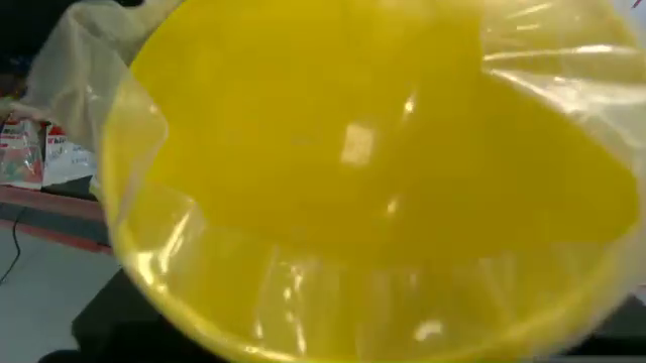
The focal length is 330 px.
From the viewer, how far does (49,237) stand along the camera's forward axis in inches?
44.87

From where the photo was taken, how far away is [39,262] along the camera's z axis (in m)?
1.18

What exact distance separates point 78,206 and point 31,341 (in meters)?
0.90

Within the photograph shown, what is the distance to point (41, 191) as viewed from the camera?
1.836 feet

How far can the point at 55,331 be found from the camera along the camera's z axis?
105.4 cm

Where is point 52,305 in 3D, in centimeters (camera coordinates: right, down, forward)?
(-88.6, 39.8, 109.2)

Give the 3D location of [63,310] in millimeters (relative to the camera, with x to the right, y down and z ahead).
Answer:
(-838, 408, 1073)

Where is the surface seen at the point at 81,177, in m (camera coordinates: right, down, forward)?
(-0.379, -0.010, 0.521)

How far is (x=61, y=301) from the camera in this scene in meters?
1.09

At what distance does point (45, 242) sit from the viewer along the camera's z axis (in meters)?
1.20

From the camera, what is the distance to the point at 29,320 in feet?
3.62

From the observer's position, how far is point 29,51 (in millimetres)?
697

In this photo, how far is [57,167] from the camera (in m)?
0.54
